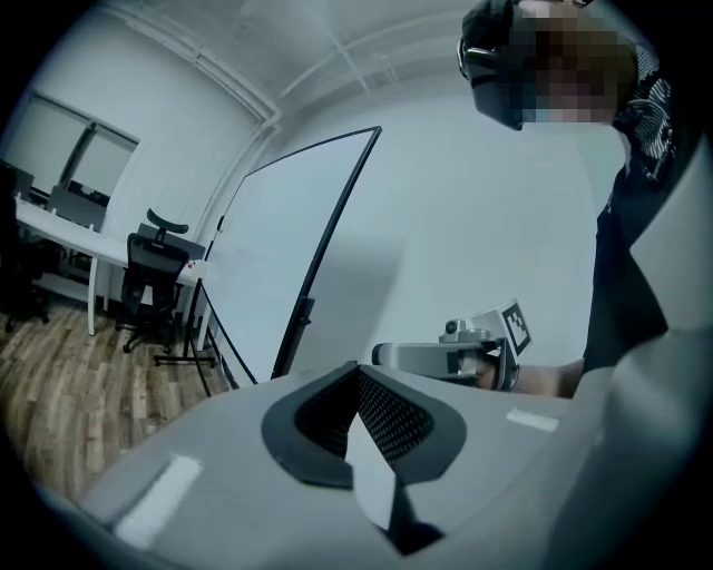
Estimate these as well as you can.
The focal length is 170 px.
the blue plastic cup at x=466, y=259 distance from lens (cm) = Not visible.
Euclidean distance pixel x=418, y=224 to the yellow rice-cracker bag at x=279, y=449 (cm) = Not visible.
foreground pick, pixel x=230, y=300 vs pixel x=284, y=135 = pixel x=230, y=300
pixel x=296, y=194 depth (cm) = 54.8
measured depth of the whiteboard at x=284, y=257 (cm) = 48.0
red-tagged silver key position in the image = Red-tagged silver key not found.
